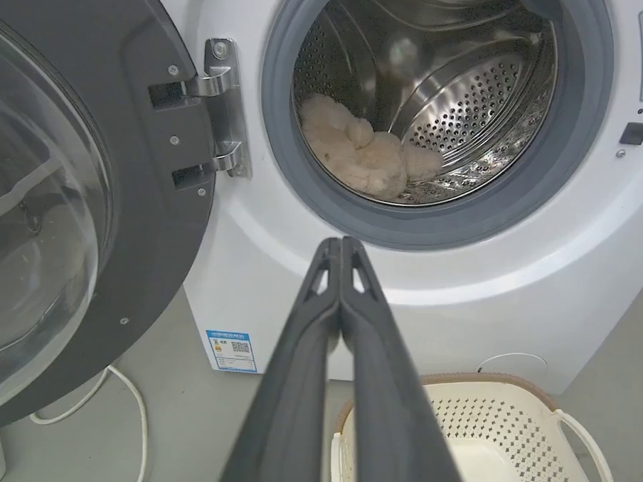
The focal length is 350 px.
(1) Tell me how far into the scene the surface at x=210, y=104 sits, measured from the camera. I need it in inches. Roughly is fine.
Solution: Around 14 in
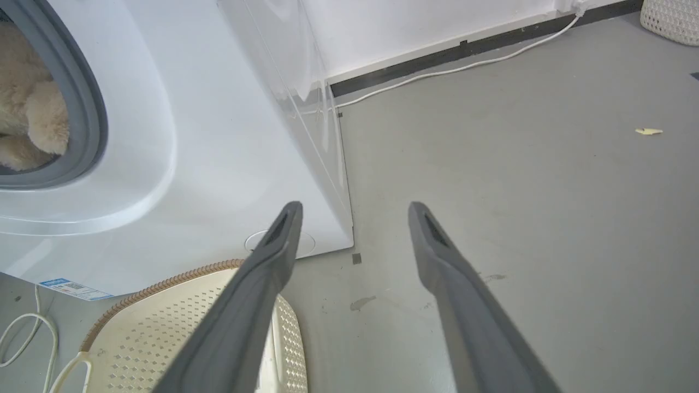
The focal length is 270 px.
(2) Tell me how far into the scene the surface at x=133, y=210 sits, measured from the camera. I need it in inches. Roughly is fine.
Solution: Around 14 in
